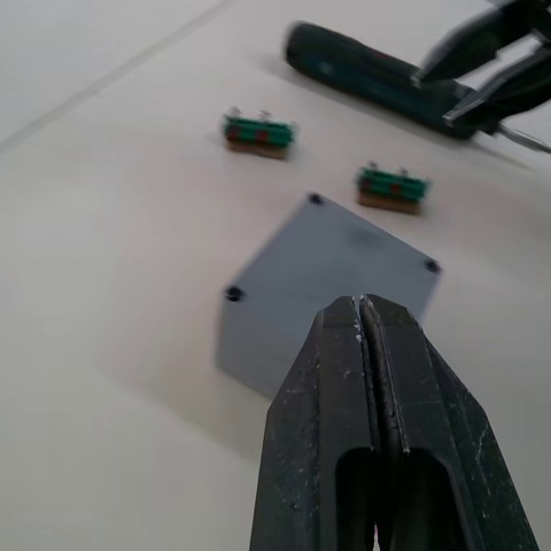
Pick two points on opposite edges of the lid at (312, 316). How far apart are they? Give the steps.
True size ~ 9.2 cm
Opposite edges: (249, 387), (387, 232)
Size in pixels = sqrt((387 - 249)**2 + (387 - 232)**2) = 208 px
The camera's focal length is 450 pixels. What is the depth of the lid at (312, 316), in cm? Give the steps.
Depth = focal length * true size / size in pixels = 450 * 9.2 / 208 = 19.9 cm
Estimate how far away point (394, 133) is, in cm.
34.6
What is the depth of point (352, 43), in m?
0.344
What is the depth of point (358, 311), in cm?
8.5
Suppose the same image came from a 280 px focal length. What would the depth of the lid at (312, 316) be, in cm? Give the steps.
Depth = focal length * true size / size in pixels = 280 * 9.2 / 208 = 12.4 cm
